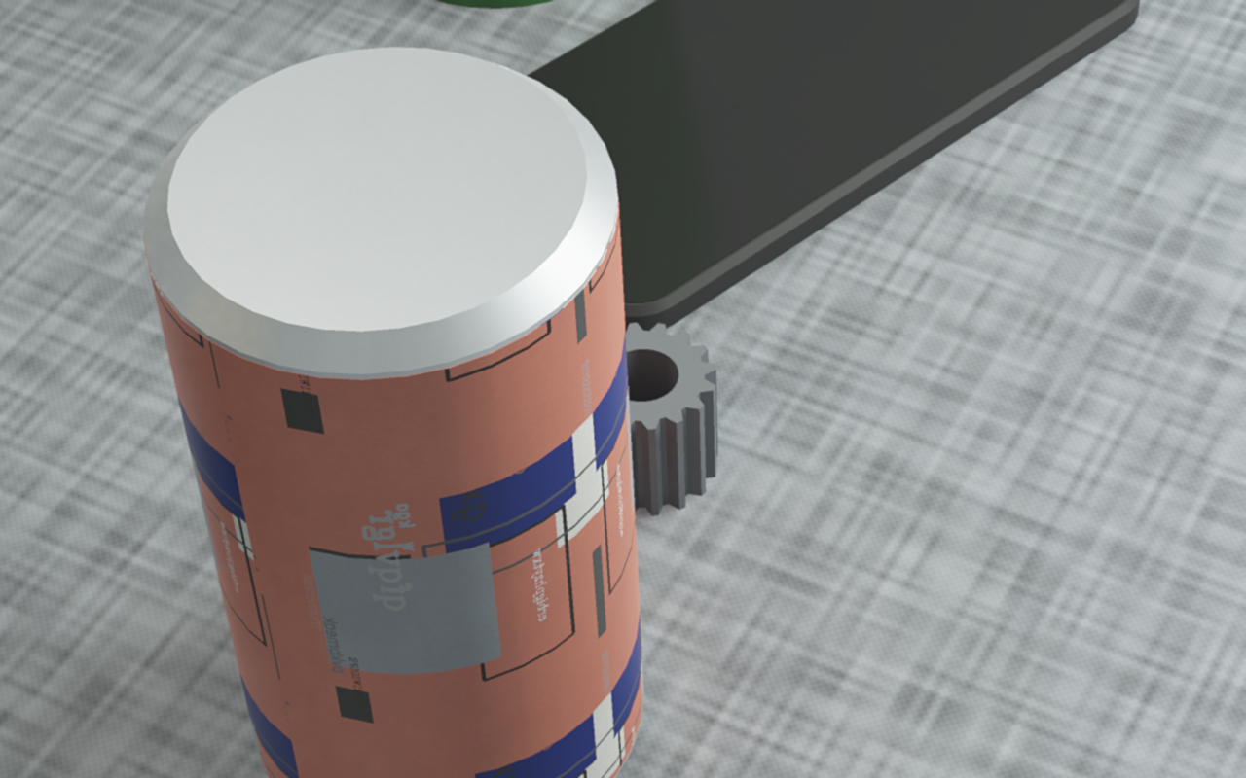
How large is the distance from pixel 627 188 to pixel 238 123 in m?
0.17

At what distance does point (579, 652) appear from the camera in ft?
1.39

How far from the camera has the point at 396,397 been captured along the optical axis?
0.37m

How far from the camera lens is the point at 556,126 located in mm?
390

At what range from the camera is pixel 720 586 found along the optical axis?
48.9cm

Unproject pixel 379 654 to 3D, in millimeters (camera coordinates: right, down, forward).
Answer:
(-36, 39, 408)

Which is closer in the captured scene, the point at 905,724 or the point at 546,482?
the point at 546,482

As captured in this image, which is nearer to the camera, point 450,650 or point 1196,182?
point 450,650

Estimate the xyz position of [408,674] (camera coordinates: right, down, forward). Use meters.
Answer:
(-0.032, 0.042, 0.410)

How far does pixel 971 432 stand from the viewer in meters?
0.51

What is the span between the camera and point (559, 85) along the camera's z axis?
572 millimetres

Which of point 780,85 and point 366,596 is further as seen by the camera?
point 780,85

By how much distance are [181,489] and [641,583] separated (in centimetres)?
8.8

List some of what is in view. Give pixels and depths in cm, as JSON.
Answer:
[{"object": "can", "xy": [409, 415], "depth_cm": 37.0}]

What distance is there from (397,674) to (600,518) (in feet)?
0.12

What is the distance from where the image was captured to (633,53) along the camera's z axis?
1.896 feet

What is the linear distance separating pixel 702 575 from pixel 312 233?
0.14 metres

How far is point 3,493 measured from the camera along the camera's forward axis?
1.676ft
